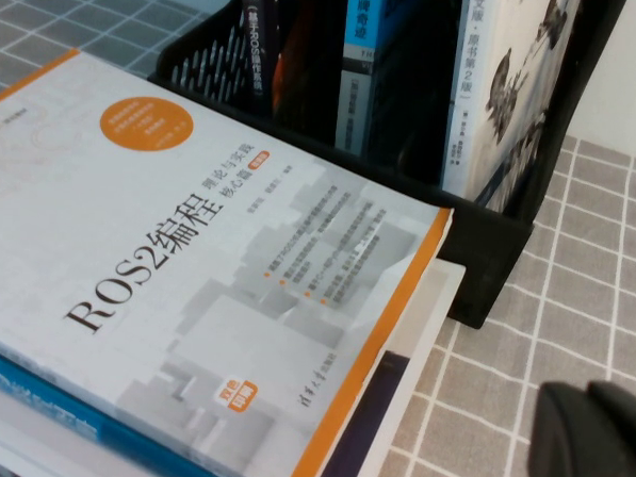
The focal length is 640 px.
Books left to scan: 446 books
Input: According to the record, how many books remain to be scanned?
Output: There are 446 books left to scan.
Input: how far away is the blue book at (50, 407) from the camera in this shot
Output: 270 mm
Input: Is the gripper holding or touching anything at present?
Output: The gripper does not appear to be holding or touching anything.
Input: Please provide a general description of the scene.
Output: Several books are stacked in the foreground, the uppermost having a white and grey cover with orange edges. Behind them, more books stand upright in a black container. The surroundings include a grey tiled surface with pale grid lines.
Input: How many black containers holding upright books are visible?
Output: One container.
Input: What's the distance to point (55, 244) from the camera position?
Output: 307 mm
Input: Note to self: check how much farther point (80, 96) is from the camera than point (547, 453).
Output: 281 mm
